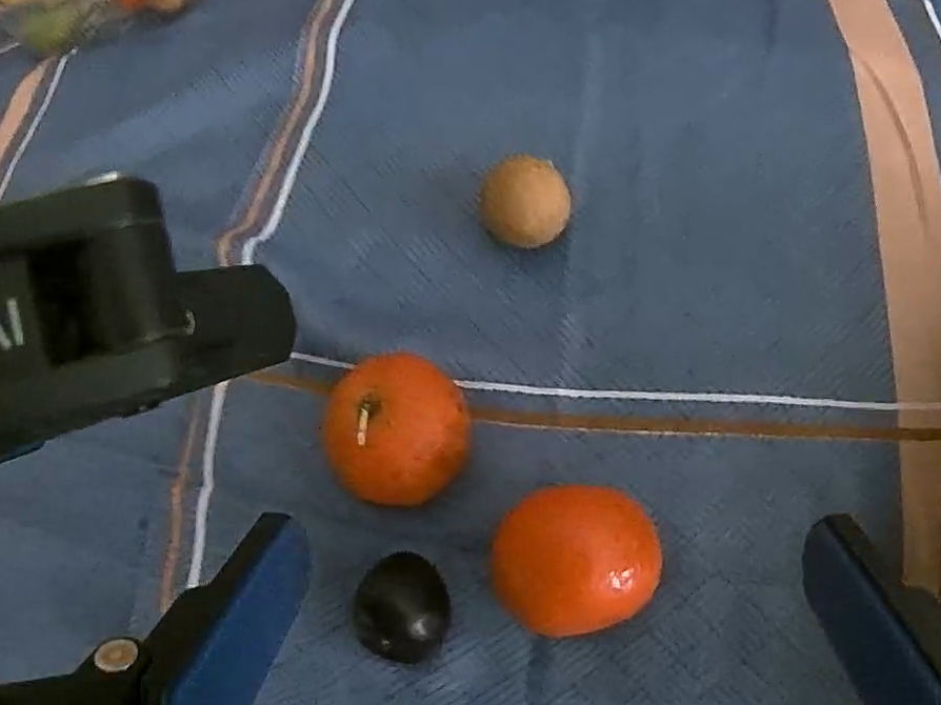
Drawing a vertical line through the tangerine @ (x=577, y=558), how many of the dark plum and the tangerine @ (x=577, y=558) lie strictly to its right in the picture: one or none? None.
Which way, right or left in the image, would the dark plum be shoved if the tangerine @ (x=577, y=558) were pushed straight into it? Left.
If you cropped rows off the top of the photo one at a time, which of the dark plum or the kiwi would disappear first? The kiwi.
